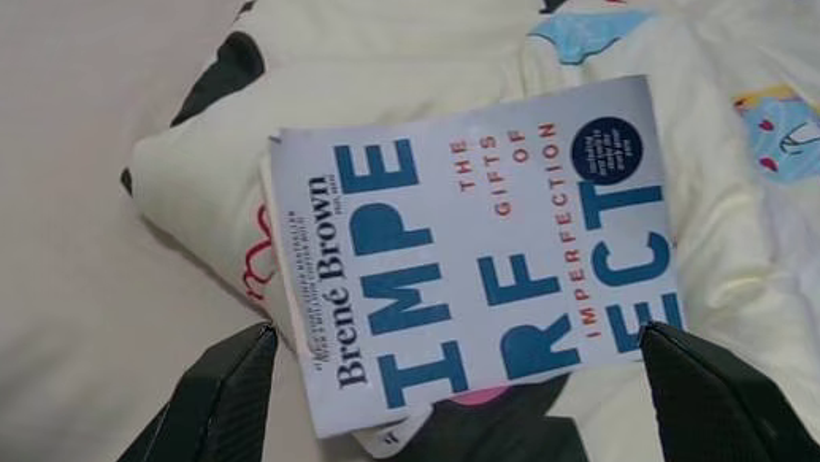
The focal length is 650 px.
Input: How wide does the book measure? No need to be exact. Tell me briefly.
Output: Width-wise, the book comes in at 19 centimeters.
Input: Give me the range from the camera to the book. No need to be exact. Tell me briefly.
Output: In camera coordinates, the book has a depth of 32 centimeters.
